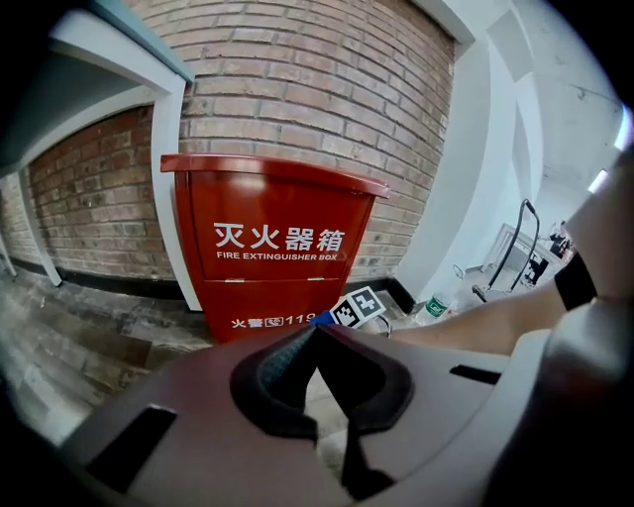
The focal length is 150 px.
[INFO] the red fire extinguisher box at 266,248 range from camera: 26 cm
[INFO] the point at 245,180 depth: 19 cm
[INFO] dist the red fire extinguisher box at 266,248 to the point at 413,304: 76 cm
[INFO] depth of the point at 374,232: 62 cm
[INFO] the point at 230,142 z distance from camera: 32 cm
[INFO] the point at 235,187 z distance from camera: 19 cm
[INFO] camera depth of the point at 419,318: 66 cm
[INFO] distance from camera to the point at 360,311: 27 cm
